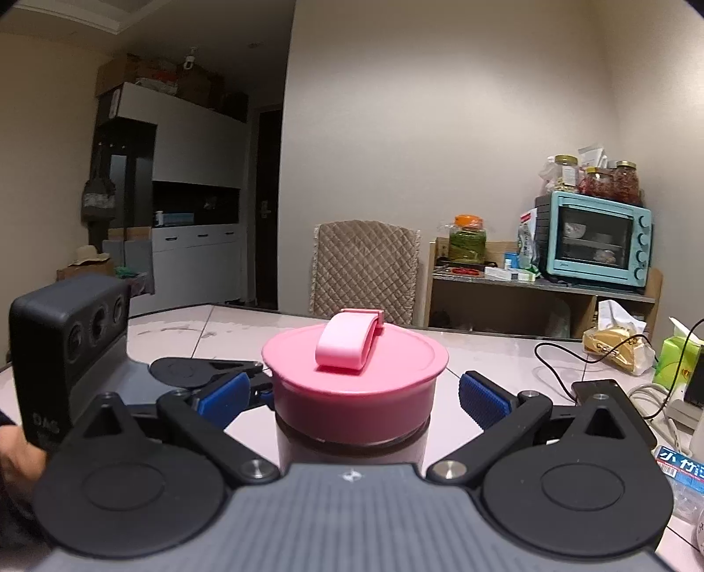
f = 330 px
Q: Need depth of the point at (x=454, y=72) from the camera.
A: Somewhere near 1119 millimetres.
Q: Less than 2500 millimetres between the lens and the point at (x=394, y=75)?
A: yep
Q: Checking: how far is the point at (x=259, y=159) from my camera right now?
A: Approximately 2984 millimetres.
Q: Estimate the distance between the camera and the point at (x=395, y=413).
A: 125 millimetres or so.
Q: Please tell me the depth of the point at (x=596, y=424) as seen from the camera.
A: 68 millimetres or so.
